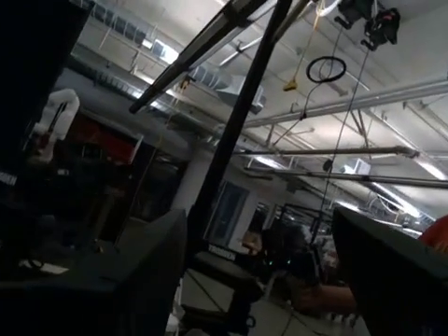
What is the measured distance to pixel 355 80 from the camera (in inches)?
136.71

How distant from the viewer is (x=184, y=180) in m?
5.000

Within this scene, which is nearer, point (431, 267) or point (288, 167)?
point (431, 267)

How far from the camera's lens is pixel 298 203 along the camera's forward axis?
17.208 feet

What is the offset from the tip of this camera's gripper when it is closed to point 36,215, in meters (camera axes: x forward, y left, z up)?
(0.542, 0.412, -0.082)

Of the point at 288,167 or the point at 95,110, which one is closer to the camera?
the point at 95,110

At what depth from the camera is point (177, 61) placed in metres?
2.503

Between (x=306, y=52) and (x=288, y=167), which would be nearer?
(x=306, y=52)

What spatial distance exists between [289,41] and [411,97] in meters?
1.427

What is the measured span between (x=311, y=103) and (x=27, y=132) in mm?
3683

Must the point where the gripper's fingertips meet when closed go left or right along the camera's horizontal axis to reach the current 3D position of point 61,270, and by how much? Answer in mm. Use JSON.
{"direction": "left", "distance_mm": 436}

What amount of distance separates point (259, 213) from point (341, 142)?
1.802m

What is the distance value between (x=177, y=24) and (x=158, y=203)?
8.830 ft

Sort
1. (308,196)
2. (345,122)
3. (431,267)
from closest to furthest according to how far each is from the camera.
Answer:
(431,267)
(345,122)
(308,196)

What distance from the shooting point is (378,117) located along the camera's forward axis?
406.3cm

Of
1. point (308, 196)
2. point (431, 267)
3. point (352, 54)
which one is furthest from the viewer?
point (308, 196)

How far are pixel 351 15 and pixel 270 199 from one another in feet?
10.427

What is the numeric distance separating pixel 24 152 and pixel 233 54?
273.1cm

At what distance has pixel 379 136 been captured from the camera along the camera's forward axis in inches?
176.01

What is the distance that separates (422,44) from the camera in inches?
102.60

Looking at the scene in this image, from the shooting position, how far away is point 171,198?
16.124 feet

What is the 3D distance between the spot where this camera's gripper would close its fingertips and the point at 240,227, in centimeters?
477.5

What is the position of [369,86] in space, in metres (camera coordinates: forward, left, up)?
(3.491, -1.709, 0.961)

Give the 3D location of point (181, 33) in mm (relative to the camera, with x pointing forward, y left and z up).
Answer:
(3433, 477, 1522)

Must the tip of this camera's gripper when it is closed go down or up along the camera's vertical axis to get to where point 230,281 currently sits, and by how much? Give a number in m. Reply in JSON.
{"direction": "down", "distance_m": 0.339}

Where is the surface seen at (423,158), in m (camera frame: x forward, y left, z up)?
(4.175, -2.837, 0.140)

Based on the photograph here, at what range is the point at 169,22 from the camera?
3.325 metres
